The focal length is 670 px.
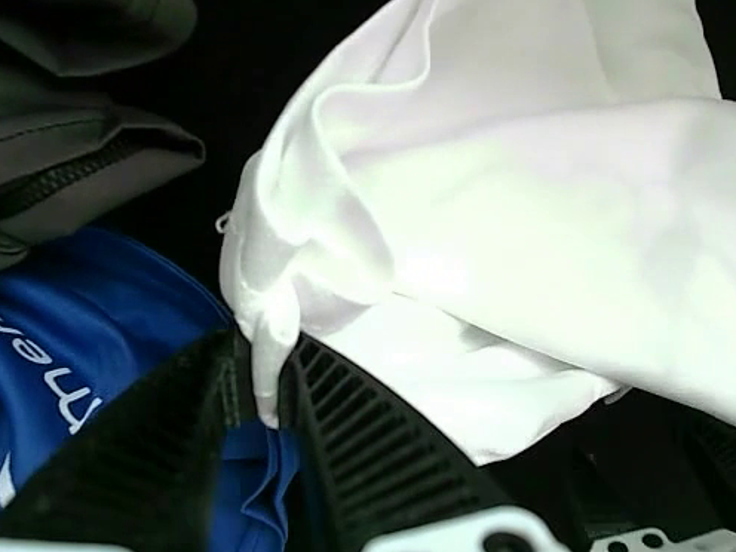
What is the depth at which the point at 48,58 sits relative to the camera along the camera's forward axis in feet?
0.54

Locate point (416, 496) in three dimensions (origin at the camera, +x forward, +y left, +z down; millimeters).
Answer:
(88, -6, 28)

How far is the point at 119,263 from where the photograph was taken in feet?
0.72

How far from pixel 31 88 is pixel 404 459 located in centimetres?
14.2

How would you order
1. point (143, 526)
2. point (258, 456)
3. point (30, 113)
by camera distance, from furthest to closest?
point (258, 456) → point (30, 113) → point (143, 526)

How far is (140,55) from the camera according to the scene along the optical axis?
0.598ft

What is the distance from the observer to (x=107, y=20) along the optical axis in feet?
0.56

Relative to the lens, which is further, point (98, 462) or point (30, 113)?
point (30, 113)

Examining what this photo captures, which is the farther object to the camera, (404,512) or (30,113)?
(30,113)

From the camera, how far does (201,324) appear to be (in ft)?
0.73

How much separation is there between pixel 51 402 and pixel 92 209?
0.180 ft

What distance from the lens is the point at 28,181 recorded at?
0.561ft

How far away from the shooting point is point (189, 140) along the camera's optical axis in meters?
0.20

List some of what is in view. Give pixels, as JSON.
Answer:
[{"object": "white shirt", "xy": [514, 186]}]

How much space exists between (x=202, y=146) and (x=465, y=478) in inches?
5.68

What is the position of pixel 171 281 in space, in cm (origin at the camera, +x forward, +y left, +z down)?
(22.1, 6.5, 0.2)

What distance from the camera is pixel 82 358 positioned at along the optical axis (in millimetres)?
200

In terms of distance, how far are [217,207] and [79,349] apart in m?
0.06
